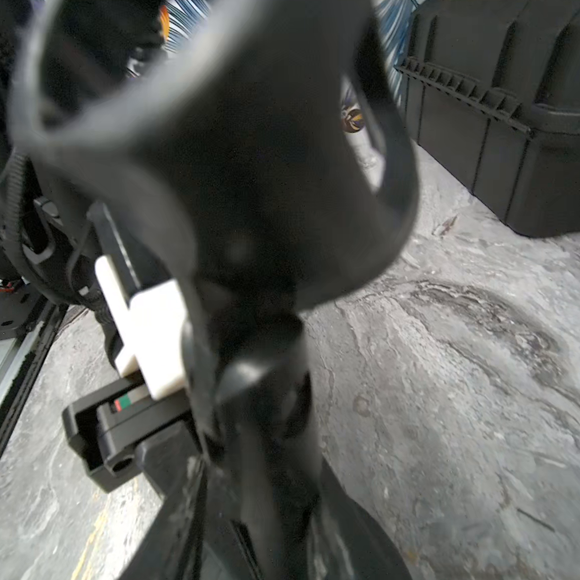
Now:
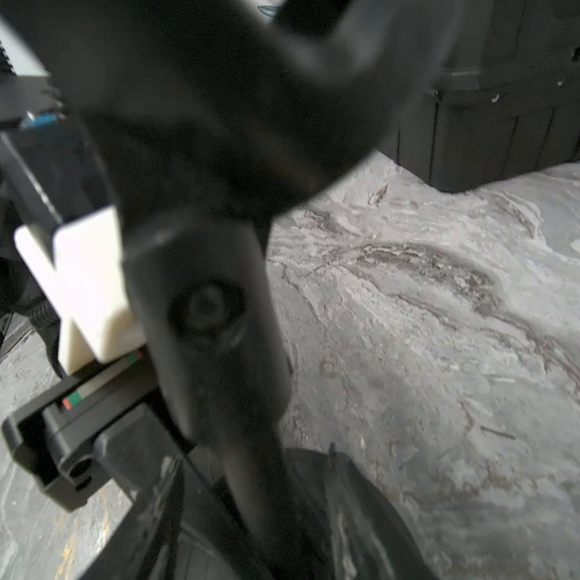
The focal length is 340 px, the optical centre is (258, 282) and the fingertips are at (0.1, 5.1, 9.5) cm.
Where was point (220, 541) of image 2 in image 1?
[231, 564]
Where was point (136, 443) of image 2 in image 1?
[171, 456]
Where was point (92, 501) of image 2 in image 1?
[125, 485]
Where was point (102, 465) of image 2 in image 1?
[140, 469]
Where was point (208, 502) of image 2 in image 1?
[227, 527]
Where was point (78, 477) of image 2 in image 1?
[118, 472]
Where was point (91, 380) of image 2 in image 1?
[140, 387]
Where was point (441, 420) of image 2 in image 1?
[474, 489]
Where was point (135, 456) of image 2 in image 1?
[168, 468]
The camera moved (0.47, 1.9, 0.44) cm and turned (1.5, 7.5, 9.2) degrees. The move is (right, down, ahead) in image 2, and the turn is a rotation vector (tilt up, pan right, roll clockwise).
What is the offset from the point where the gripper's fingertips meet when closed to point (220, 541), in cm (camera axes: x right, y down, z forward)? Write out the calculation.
In image 1: (231, 564)
Lens distortion: small
Without the rotation = (231, 564) rotated by (-1.5, -7.5, -9.2) degrees = (233, 587)
Disparity in y = 587 − 541 = 46 px
Pixels from centre = 587 − 282 = 305 px
Depth = (focal length × move down − pixels from centre × move ahead) / disparity = (340 × 1.9 − 305 × 0.44) / 46 = (646 − 134.2) / 46 = 511.8 / 46 = 11.1 cm
Right of the camera ≈ -1.2 cm
Down from the camera ≈ 7.9 cm
Offset = (right, down, depth) − fingertips = (-1.2, 7.9, 11.1) − (0.1, 5.1, 9.5) = (-1.3, 2.8, 1.6) cm
Is that point where the fingertips would close? no
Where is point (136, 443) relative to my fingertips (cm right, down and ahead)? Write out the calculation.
In image 1: (171, 456)
Lens distortion: small
Without the rotation = (171, 456) rotated by (-1.5, -7.5, -9.2) degrees = (152, 490)
Disparity in y = 490 − 443 = 47 px
Pixels from centre = 490 − 282 = 208 px
Depth = (focal length × move down − pixels from centre × move ahead) / disparity = (340 × 1.9 − 208 × 0.44) / 47 = (646 − 91.52) / 47 = 554.48 / 47 = 11.8 cm
Right of the camera ≈ -4.2 cm
Down from the camera ≈ 5.2 cm
Offset = (right, down, depth) − fingertips = (-4.2, 5.2, 11.8) − (0.1, 5.1, 9.5) = (-4.3, 0.1, 2.3) cm
Is that point where the fingertips would close? no
